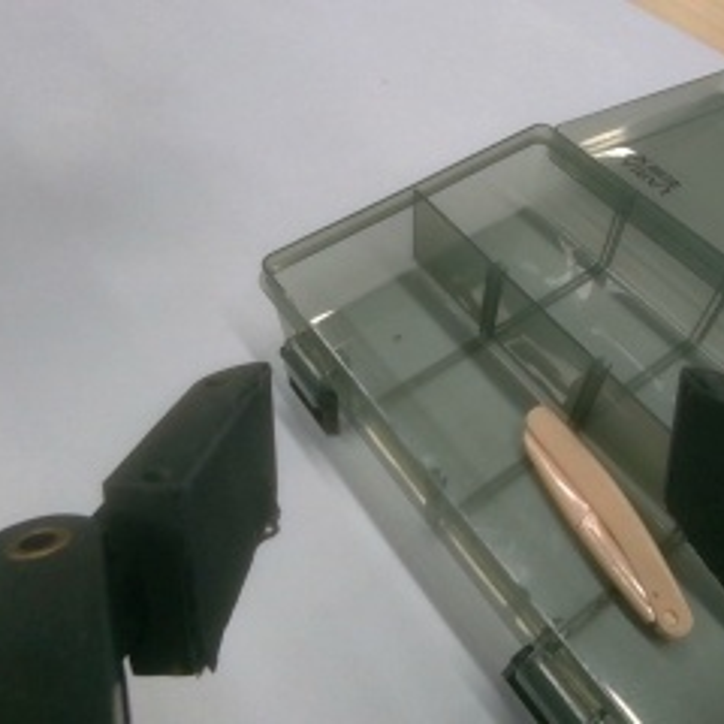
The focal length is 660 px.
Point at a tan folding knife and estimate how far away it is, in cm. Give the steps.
Location: (604, 523)
Edges: (528, 414), (687, 633)
Span in pixels = sqrt((687 - 528)^2 + (633 - 414)^2) = 271 px
Real span ≈ 8.0 cm
Distance = focal length * real span / span in pixels = 660 * 8.0 / 271 = 19.5 cm
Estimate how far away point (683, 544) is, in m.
0.205
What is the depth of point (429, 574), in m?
0.203
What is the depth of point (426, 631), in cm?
19.4
